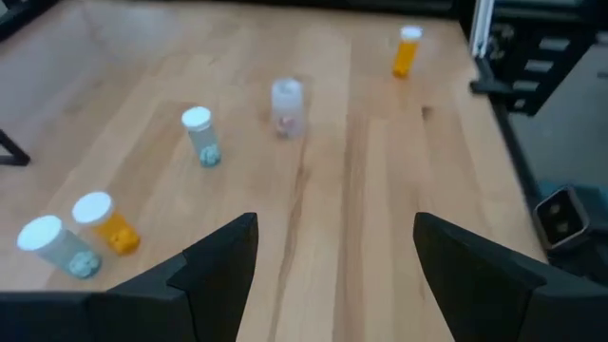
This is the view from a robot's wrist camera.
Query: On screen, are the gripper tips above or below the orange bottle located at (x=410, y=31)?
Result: Below.
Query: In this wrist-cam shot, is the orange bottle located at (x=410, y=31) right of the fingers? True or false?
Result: True.
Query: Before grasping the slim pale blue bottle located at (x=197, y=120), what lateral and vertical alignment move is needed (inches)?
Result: Left: 4.4 in / up: 0.2 in.
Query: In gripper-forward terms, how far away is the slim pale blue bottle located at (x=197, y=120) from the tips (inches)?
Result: 7.2 in.
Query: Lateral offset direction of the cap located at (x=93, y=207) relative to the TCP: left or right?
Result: Left.
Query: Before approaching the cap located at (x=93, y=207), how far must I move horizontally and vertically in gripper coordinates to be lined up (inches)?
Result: Left: 6.5 in / down: 1.7 in.
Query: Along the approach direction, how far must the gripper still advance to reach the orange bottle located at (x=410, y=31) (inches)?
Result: 13.1 in.
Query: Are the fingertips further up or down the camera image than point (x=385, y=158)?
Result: Down.
